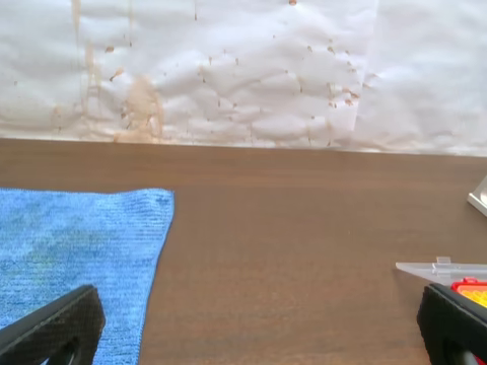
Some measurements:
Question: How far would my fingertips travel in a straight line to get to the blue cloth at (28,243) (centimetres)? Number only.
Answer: 33.1

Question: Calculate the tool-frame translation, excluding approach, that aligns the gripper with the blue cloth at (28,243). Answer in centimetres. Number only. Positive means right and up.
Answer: [-24.2, -13.0]

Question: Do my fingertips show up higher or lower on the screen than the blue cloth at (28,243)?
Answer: lower

